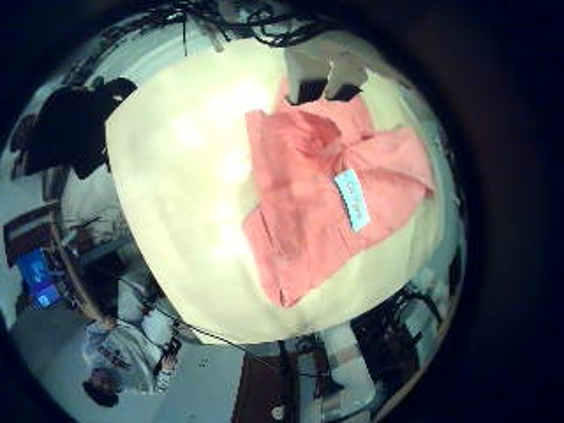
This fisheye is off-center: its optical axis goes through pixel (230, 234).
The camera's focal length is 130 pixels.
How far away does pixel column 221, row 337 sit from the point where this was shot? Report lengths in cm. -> 33.5 cm
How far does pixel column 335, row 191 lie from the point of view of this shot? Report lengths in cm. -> 15.1 cm
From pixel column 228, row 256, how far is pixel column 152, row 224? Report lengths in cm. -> 17.6 cm
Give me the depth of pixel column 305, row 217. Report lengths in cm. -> 17.4 cm
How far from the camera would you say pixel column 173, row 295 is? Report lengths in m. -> 0.312 m
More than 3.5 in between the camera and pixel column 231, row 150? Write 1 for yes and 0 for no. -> 1
